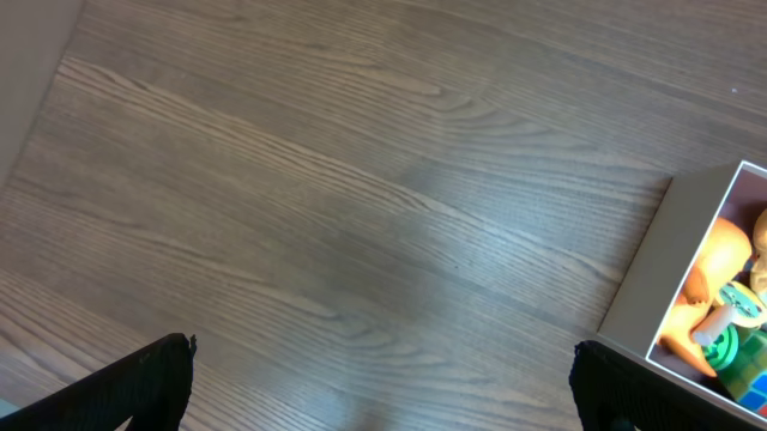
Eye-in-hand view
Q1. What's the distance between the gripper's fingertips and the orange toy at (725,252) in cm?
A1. 40.6

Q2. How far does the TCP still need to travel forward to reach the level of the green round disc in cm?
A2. 19.5

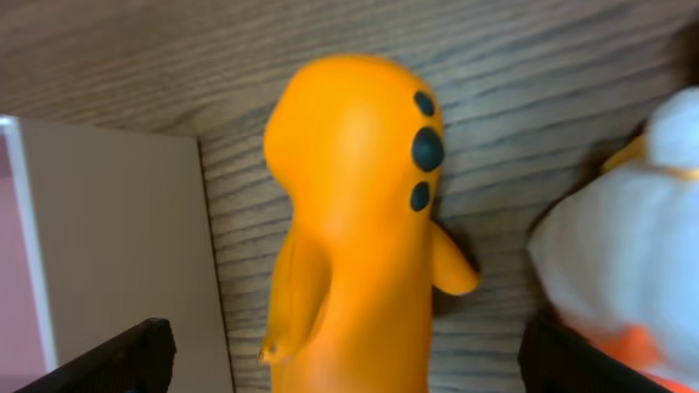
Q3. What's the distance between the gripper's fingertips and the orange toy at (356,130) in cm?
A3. 6.0

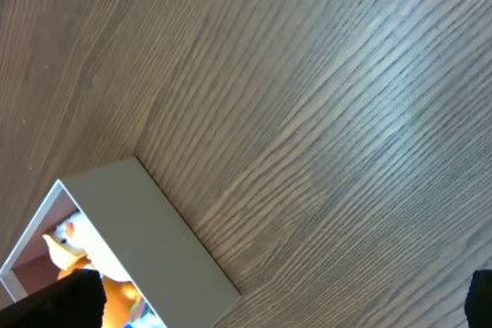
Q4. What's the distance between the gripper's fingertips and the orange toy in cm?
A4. 37.8

